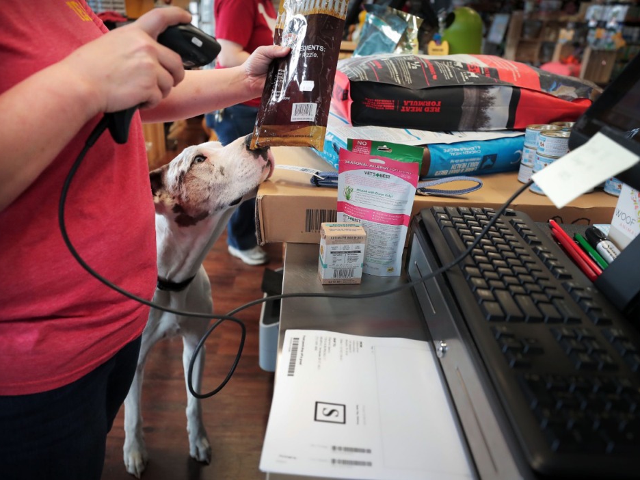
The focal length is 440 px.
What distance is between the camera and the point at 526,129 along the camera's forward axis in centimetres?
93

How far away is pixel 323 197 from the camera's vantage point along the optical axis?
2.60 feet

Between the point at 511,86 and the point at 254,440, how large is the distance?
3.91ft

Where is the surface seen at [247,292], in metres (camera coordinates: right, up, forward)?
(-0.34, -0.25, 2.06)

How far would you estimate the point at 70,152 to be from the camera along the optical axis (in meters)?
0.51

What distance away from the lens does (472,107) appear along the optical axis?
3.21 ft

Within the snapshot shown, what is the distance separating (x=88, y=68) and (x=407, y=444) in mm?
470

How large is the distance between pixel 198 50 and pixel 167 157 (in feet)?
11.6

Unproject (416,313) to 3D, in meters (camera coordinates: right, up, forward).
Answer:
(0.14, -0.11, 0.64)

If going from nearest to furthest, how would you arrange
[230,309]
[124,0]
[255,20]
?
1. [255,20]
2. [230,309]
3. [124,0]

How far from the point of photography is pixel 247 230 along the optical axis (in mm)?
2284

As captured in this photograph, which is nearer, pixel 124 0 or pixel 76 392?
pixel 76 392

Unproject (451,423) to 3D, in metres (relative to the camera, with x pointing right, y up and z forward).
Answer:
(0.14, -0.19, 0.46)

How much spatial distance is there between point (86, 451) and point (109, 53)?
0.51m

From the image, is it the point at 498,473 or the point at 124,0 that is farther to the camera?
the point at 124,0

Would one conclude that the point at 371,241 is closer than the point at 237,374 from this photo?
Yes

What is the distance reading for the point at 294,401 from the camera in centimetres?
46

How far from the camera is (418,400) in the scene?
48cm

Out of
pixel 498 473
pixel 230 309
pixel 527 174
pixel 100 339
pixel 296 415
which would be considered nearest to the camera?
pixel 498 473

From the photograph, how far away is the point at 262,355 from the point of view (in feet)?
4.96

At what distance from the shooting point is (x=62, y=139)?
430 mm

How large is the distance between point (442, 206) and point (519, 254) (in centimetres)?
22

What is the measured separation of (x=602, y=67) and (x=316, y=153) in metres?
2.72
